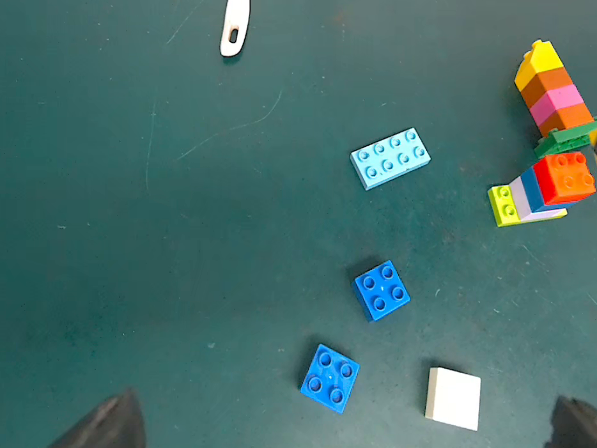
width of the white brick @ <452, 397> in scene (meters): 0.037
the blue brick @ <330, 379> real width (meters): 0.032
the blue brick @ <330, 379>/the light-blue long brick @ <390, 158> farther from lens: light-blue long brick
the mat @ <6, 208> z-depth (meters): 0.320
